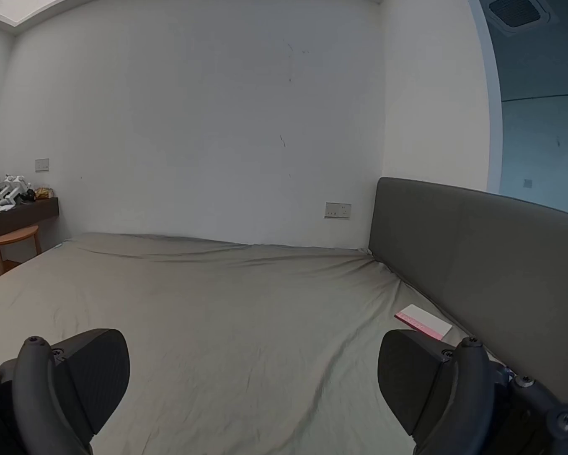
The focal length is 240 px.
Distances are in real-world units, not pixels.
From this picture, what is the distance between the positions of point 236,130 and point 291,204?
1.843 feet

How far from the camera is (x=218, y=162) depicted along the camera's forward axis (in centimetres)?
134.0

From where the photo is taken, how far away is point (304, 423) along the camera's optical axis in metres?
0.399

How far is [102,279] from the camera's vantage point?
0.804 m

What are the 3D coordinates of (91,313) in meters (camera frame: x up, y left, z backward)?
(-0.299, 0.636, -0.586)

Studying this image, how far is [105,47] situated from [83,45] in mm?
241

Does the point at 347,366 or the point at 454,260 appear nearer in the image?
the point at 347,366

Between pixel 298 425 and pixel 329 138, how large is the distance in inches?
55.99

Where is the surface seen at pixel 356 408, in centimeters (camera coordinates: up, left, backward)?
(-42.0, -18.3, -44.0)

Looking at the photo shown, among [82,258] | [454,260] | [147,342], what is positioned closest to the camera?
[147,342]

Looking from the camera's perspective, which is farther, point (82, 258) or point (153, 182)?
point (153, 182)

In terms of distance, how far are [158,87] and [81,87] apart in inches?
25.47

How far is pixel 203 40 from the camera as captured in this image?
1123mm

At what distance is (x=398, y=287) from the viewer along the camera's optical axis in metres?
1.075

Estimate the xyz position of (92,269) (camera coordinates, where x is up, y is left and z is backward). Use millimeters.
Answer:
(-203, 881, -852)

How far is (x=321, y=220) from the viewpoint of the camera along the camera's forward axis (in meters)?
1.525

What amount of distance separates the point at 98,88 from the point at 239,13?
1.072 metres

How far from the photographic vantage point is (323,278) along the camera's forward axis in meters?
1.124

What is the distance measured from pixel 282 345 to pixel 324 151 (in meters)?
1.153

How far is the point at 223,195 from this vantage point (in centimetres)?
139.2

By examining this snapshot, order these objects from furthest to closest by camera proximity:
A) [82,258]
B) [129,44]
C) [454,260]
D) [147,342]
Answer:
[129,44]
[82,258]
[454,260]
[147,342]

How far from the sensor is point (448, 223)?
0.865 metres

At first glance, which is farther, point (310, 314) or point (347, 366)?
point (310, 314)
